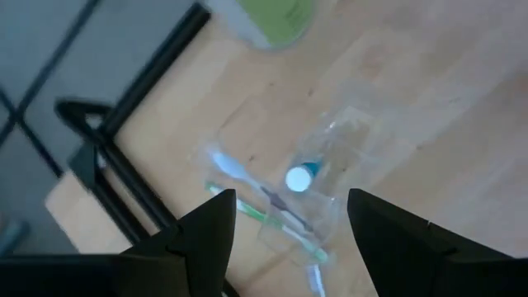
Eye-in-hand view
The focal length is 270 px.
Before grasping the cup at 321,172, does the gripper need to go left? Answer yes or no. no
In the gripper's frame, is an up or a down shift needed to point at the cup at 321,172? down
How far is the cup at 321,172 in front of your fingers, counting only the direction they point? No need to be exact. 21 cm
